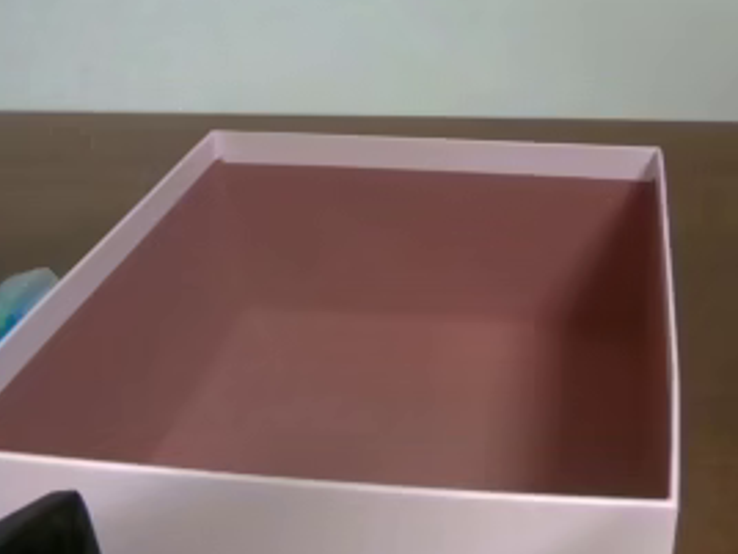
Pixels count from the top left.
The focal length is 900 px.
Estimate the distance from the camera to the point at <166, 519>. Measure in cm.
23.8 cm
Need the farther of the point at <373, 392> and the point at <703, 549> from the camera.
the point at <373, 392>
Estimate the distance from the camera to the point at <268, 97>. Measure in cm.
65.4 cm
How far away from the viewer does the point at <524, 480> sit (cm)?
33.5 cm
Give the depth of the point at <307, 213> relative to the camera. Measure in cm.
40.7 cm
